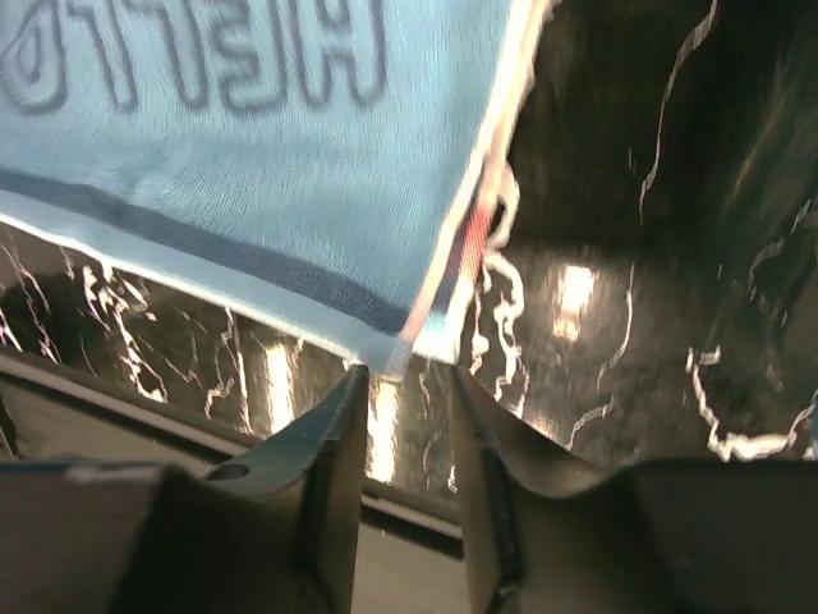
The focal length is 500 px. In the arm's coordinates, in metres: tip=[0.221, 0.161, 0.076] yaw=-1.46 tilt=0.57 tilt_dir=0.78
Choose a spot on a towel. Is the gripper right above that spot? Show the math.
Towel: at (274, 159)
Spot straight below the gripper: (468, 297)
Gap right in the picture: about -0.081 m
Gap up in the picture: about 0.052 m
Picture right, in the arm's axes = (cos(yaw), sin(yaw)) = (cos(-1.46), sin(-1.46)) = (0.111, -0.994)
Picture up, in the arm's axes = (-sin(yaw), cos(yaw)) = (0.994, 0.111)
Move = gap right * picture right + gap up * picture up = -0.081 * (0.111, -0.994) + 0.052 * (0.994, 0.111) = (0.043, 0.086) m
Goal = tip + move = (0.221, 0.161) + (0.043, 0.086) = (0.264, 0.247) m
Distance to move = sqrt(0.043^2 + 0.086^2) = 0.096 m
Lined up (within 0.02 m)? 0.096 >= 0.02, so no
